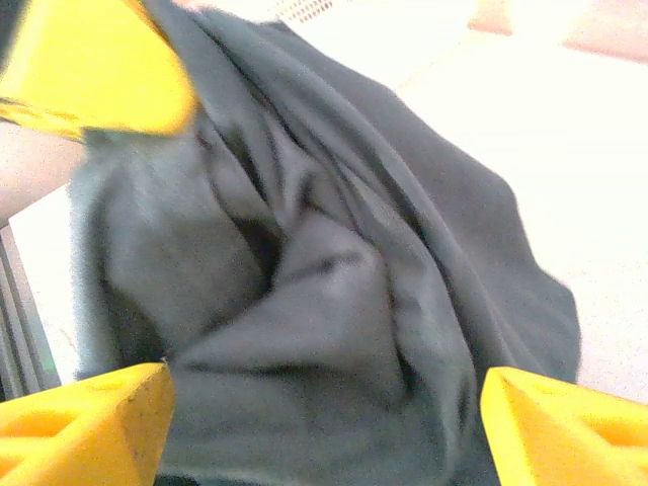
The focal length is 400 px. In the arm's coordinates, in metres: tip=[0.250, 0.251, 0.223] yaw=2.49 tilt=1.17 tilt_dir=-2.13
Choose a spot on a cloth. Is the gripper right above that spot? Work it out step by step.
Cloth: at (329, 273)
Going straight down, the gripper lands at: (350, 423)
Gap right in the image ≈ 0.001 m
Gap up in the image ≈ 0.028 m
Image right, in the arm's axes = (cos(yaw), sin(yaw)) = (cos(2.49), sin(2.49)) = (-0.795, 0.606)
Image up, in the arm's axes = (-sin(yaw), cos(yaw)) = (-0.606, -0.795)
Move = gap right × image right + gap up × image up = 0.001 × (-0.795, 0.606) + 0.028 × (-0.606, -0.795) = (-0.018, -0.022) m
New position = tip + move = (0.250, 0.251) + (-0.018, -0.022) = (0.232, 0.229) m
Distance to move = √((-0.018)² + (-0.022)²) = 0.028 m
Lined up (within 0.02 m)? 0.028 ≥ 0.02, so no
